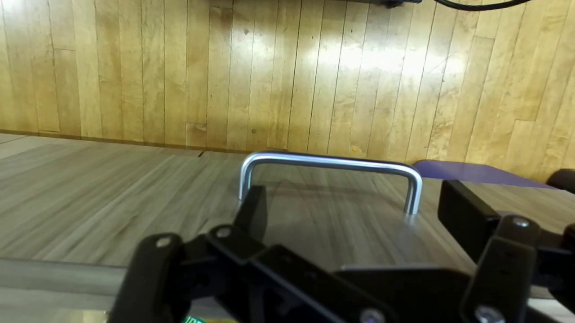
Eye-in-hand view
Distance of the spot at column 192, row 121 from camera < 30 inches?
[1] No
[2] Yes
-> [1] No
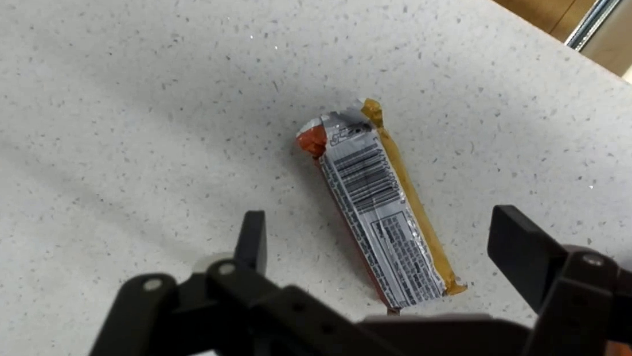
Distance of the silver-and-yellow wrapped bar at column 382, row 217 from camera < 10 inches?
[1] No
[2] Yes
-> [2] Yes
